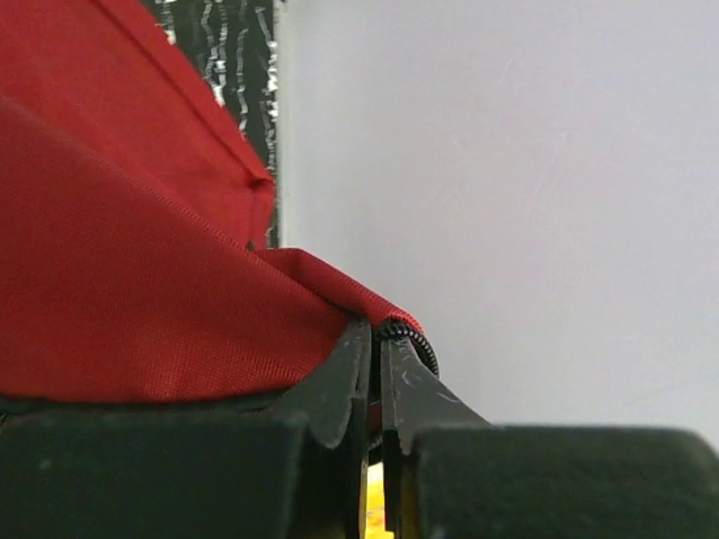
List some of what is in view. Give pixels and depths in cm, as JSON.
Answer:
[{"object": "zip", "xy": [413, 335], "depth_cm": 12.8}]

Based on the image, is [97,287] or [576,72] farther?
[576,72]

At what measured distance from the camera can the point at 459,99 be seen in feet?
1.955

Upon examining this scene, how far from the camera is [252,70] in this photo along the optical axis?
601mm

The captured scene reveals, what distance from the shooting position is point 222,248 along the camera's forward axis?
0.517 feet

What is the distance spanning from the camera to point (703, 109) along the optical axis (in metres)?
0.479

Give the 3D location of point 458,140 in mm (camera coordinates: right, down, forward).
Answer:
(117, -152, 599)

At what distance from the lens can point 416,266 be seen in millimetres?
631

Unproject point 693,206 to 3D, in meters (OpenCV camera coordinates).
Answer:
(0.331, -0.062, 0.488)

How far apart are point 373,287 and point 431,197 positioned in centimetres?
13.8

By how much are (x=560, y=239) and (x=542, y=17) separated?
0.244m

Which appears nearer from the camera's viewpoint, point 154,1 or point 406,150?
point 154,1

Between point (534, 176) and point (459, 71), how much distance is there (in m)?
0.155

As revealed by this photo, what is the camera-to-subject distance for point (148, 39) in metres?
0.350

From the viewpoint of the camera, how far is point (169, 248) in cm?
15.7

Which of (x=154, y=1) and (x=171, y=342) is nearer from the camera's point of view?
(x=171, y=342)

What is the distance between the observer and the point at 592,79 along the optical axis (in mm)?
526

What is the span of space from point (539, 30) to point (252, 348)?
0.539 meters
